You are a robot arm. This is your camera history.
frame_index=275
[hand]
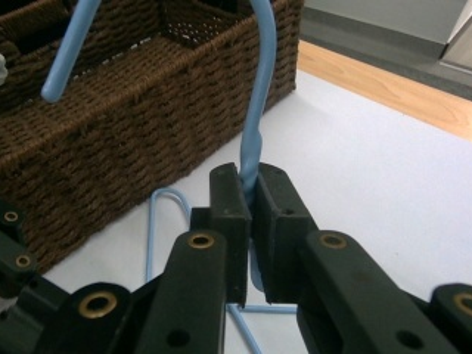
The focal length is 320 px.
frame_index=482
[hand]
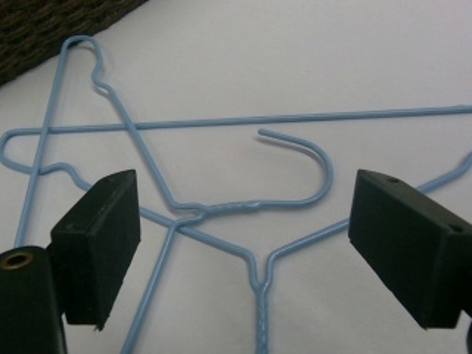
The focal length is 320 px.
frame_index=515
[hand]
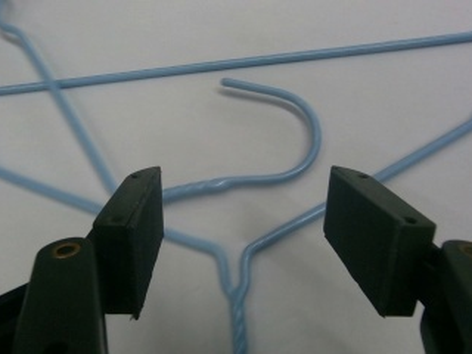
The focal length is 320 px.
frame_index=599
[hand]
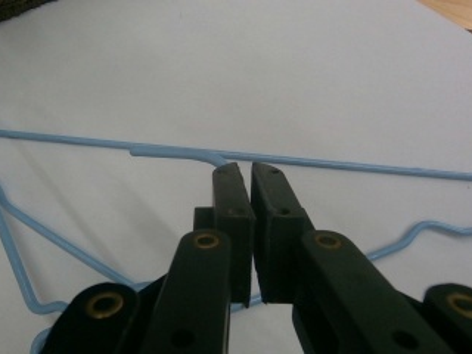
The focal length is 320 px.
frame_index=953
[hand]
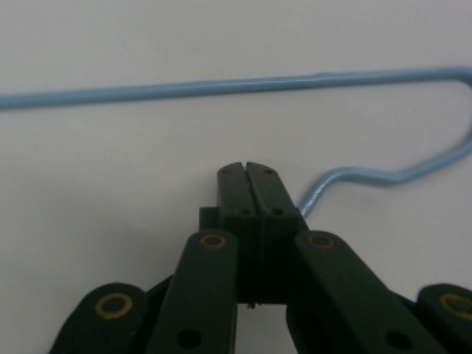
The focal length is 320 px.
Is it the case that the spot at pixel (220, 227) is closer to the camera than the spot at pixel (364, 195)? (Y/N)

Y

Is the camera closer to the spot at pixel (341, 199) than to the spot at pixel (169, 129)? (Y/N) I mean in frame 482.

Y

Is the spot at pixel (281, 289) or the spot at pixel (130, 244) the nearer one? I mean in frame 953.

the spot at pixel (281, 289)

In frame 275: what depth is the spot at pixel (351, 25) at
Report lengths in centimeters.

164.6 centimetres

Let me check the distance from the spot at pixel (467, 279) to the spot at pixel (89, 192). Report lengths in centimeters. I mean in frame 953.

18.4 centimetres

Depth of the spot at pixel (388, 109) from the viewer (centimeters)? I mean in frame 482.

23.0 centimetres

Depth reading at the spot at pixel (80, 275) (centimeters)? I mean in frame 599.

17.6 centimetres

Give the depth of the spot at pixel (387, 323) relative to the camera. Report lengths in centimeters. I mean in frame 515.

12.9 centimetres

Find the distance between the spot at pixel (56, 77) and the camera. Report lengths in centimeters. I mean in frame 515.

17.8 centimetres

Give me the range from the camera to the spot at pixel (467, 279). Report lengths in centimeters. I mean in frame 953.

15.9 centimetres

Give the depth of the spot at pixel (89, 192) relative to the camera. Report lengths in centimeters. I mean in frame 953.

14.7 centimetres

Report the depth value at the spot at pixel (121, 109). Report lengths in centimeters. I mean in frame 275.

23.7 centimetres

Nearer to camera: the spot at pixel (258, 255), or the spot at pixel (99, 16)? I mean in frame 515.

the spot at pixel (258, 255)

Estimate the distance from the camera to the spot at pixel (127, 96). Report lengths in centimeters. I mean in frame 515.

17.2 centimetres

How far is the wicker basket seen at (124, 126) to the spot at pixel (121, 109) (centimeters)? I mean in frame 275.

1.4 centimetres

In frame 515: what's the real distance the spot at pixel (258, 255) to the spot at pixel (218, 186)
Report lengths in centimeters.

3.6 centimetres

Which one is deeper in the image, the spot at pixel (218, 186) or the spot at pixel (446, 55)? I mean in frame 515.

the spot at pixel (446, 55)

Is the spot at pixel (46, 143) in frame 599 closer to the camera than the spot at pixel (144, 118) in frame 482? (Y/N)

Y

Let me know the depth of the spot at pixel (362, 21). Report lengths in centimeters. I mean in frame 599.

27.2 centimetres

